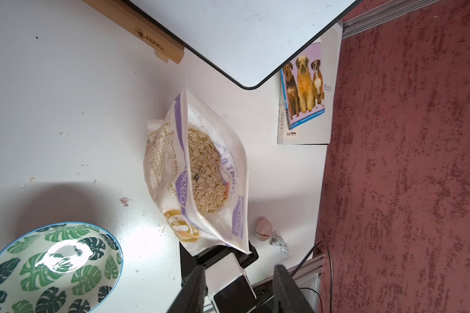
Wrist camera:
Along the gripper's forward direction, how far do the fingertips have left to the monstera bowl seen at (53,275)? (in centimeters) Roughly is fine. 10
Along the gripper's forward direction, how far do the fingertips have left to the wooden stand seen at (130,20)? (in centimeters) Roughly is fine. 22
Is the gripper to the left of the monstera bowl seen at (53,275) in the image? No.
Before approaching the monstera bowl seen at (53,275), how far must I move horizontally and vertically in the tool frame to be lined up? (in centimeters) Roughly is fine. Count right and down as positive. (-25, 15)
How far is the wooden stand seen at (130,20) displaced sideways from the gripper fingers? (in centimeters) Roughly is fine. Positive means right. -13
